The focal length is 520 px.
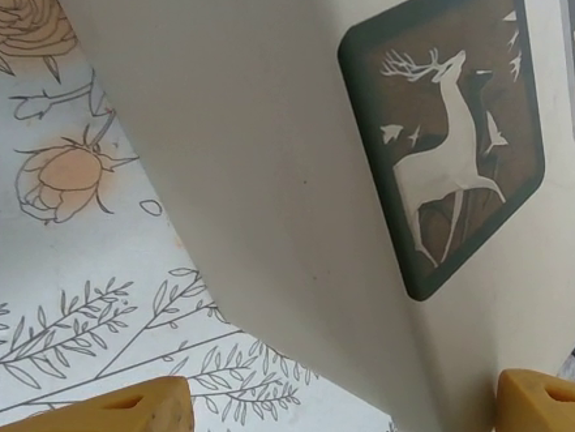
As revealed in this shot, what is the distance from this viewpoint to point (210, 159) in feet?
0.319

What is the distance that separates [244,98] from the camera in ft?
0.251

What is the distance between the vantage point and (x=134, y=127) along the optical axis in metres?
0.120

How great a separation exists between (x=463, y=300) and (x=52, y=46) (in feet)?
0.330

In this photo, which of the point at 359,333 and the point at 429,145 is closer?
the point at 429,145

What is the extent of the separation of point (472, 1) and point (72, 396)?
0.406 ft

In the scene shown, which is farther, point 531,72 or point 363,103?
point 531,72

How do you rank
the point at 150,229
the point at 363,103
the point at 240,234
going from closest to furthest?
1. the point at 363,103
2. the point at 240,234
3. the point at 150,229

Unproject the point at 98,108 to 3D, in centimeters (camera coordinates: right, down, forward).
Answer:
(-4.4, -2.5, 12.3)

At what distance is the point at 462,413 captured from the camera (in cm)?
8.3

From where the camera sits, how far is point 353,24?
5.7 cm

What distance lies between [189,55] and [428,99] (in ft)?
0.128

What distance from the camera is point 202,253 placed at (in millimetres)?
133

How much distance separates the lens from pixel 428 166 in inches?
2.67

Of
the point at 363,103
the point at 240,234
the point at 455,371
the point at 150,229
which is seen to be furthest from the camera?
the point at 150,229

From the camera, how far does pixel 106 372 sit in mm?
134

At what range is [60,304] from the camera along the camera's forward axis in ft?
0.410

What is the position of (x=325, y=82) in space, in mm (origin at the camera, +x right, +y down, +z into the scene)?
(5, -16, 61)

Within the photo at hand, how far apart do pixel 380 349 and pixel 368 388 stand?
1.6 cm

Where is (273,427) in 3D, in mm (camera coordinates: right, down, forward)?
(-4, 70, 172)

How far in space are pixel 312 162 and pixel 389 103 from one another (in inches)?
0.59

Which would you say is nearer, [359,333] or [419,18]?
[419,18]
